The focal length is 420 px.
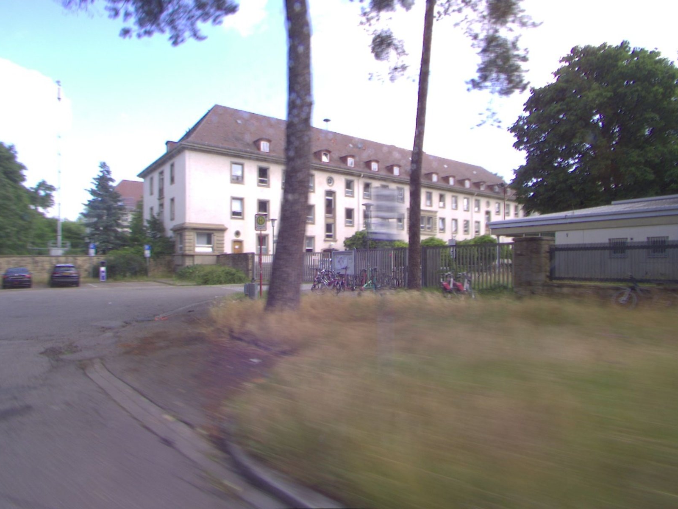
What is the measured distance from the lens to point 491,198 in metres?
70.3

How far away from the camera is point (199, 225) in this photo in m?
39.4

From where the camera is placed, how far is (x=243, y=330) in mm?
8350

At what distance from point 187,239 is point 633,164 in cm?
3605

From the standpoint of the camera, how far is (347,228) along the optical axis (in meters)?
51.1

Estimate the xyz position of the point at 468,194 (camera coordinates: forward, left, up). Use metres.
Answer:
(66.21, -20.19, 8.96)

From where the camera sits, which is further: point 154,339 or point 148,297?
point 148,297

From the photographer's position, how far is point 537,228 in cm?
2466

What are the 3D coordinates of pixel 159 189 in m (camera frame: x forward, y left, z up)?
(46.72, 20.45, 7.08)

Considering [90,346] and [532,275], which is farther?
[532,275]

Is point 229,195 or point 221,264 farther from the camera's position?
point 229,195

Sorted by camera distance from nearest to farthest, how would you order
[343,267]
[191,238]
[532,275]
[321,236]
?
[532,275] → [343,267] → [191,238] → [321,236]

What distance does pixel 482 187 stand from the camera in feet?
233

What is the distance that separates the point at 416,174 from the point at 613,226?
11.4 m

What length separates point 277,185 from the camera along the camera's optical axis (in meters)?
45.1

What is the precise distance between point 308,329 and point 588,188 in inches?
1225

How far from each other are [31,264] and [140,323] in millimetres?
30074

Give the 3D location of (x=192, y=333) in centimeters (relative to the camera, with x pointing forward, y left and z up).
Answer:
(917, 329, -170)

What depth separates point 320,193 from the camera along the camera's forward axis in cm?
4871

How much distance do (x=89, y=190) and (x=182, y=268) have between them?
41.9 feet

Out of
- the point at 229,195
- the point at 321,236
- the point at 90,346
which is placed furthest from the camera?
the point at 321,236

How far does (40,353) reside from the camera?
763cm

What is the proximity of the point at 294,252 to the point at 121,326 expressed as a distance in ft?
18.5
